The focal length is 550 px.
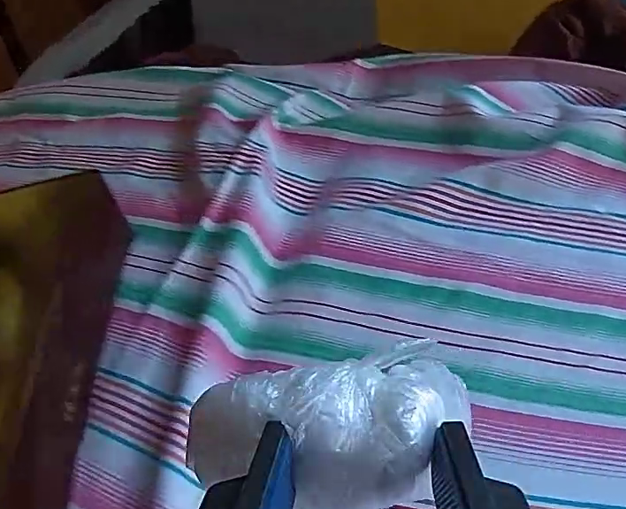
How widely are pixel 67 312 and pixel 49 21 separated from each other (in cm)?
123.7

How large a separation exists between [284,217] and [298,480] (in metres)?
0.230

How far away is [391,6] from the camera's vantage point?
2.724ft

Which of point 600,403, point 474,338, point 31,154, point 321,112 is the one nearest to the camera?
point 600,403

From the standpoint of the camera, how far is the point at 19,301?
1.085 feet

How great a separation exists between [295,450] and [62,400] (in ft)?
0.542

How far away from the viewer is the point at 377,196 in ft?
1.086

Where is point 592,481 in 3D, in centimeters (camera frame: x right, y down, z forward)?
(11.8, 9.6, 19.5)

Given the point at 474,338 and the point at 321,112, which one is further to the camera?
the point at 321,112

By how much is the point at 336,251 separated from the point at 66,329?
0.152 meters

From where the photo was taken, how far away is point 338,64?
502 mm

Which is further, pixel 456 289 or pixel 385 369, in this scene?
pixel 456 289

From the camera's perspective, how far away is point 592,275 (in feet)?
0.880

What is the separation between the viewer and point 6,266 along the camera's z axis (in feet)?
1.179

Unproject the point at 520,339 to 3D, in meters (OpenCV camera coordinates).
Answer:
(0.101, 0.041, 0.249)

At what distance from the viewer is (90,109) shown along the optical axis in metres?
0.491

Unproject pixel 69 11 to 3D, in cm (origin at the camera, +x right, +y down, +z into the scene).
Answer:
(-64.7, -63.8, 122.5)

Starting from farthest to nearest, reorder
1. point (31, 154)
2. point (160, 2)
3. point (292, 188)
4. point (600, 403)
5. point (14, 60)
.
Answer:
point (14, 60) → point (160, 2) → point (31, 154) → point (292, 188) → point (600, 403)

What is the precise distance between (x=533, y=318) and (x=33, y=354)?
0.794 ft

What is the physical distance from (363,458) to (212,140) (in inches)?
12.16

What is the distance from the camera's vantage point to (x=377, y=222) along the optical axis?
31.5cm

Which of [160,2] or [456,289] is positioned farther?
[160,2]

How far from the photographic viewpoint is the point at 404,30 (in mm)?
846
